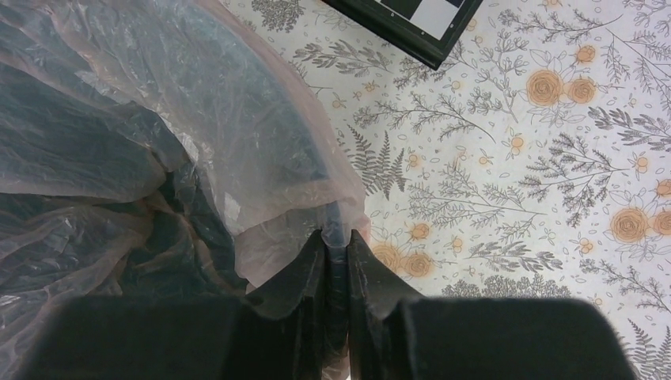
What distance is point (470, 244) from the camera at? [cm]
Close to 39.2 cm.

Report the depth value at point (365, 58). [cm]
38.3 cm, roughly.

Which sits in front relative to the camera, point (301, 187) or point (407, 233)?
Closer: point (301, 187)

